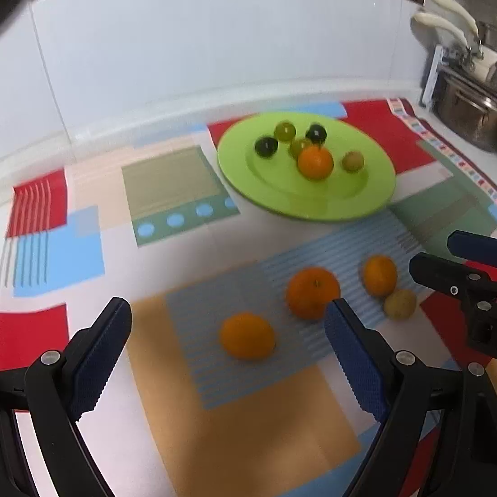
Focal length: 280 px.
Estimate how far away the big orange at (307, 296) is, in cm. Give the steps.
Real size ≈ 3.9 cm
Edges: (293, 313), (329, 271)
Apparent size = sqrt((329 - 293)^2 + (313 - 271)^2) = 55 px
Distance = focal length * real size / apparent size = 280 * 3.9 / 55 = 19.9 cm
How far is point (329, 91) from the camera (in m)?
0.398
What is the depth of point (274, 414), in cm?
15.2
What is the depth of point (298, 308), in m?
0.184
